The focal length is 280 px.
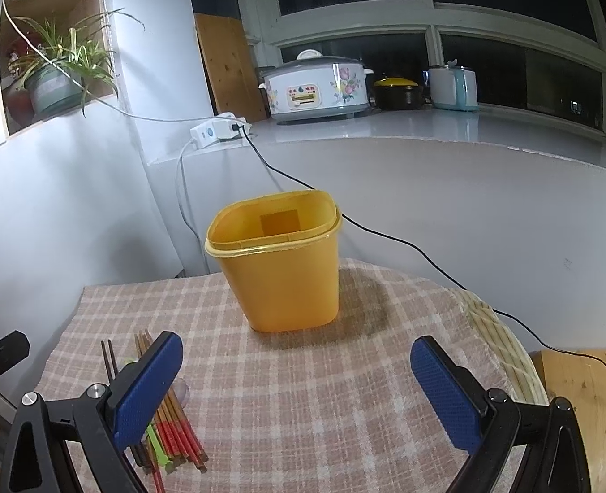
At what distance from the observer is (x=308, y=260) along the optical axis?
268 mm

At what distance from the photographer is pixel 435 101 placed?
29.86 inches

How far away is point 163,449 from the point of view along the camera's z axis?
19.2cm

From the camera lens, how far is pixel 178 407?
242 millimetres

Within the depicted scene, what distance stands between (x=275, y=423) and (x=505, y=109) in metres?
1.231

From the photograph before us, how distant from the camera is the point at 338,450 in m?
0.197

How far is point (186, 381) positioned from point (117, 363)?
5.12 inches

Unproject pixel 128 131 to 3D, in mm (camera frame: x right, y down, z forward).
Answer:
(-415, -280, 524)

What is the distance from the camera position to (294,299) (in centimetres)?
30.0

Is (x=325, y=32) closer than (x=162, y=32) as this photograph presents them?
No

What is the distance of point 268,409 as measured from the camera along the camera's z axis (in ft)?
0.803

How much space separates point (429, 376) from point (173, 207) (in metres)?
0.671

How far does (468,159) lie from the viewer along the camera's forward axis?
13.20 inches

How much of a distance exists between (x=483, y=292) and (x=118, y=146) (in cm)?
82.9

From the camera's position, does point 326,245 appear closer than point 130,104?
Yes

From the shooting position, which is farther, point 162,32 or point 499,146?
point 162,32

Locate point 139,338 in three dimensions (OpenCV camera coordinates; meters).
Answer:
(-0.246, 0.138, 0.347)
